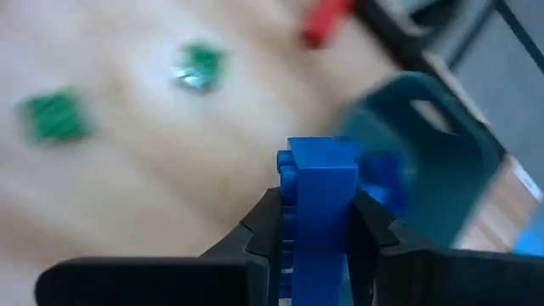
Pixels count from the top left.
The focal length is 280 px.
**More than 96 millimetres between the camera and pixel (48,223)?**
yes

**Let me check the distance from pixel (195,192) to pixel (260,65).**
130 millimetres

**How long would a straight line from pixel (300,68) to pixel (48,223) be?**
251 millimetres

